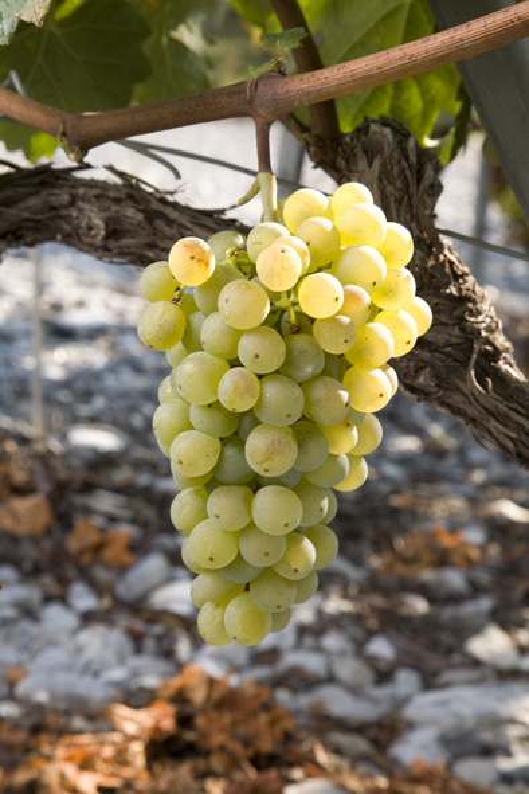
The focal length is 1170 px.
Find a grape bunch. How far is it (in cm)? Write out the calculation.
Pixel: (275, 392)
Edges: (223, 642), (316, 191)
Size in pixels = √((316 − 223)² + (642 − 191)²) = 460 px
Actual size ≈ 15.2 cm
Depth = focal length × actual size / size in pixels = 1170 × 15.2 / 460 = 38.7 cm
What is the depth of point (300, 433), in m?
0.388
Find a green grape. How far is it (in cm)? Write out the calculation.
Pixel: (199, 378)
Edges: (177, 394), (222, 359)
Size in pixels = √((222 − 177)² + (394 − 359)²) = 57 px
Actual size ≈ 1.8 cm
Depth = focal length × actual size / size in pixels = 1170 × 1.8 / 57 = 36.9 cm
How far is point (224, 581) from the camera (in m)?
0.411
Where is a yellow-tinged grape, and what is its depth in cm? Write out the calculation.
Pixel: (271, 450)
Edges: (246, 454), (297, 445)
Size in pixels = √((297 − 246)² + (454 − 445)²) = 52 px
Actual size ≈ 1.7 cm
Depth = focal length × actual size / size in pixels = 1170 × 1.7 / 52 = 38.2 cm
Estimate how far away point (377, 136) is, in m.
0.476
